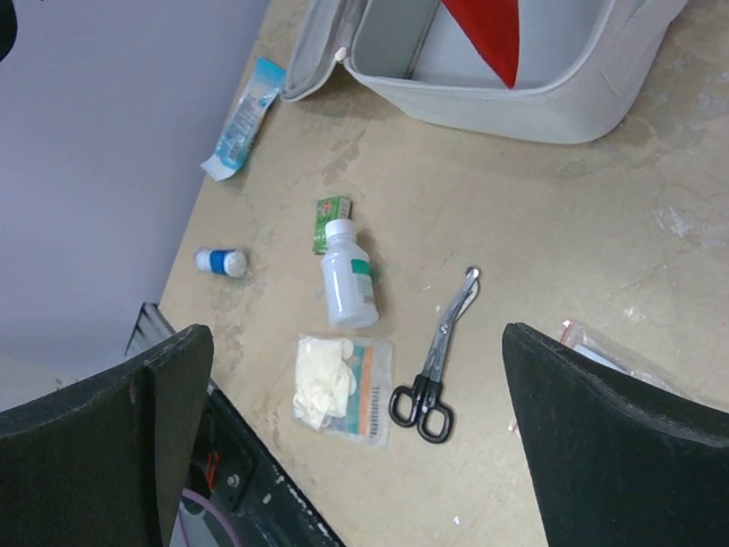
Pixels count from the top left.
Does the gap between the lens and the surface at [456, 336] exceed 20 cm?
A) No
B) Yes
B
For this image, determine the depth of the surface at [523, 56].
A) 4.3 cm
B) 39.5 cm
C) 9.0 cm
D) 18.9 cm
B
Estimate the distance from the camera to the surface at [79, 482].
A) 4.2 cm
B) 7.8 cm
B
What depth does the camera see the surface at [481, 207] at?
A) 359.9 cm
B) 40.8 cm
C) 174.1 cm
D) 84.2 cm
B
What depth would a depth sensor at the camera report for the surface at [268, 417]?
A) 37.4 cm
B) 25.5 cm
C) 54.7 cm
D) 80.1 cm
C
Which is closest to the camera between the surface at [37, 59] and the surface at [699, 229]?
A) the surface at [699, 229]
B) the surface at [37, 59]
A
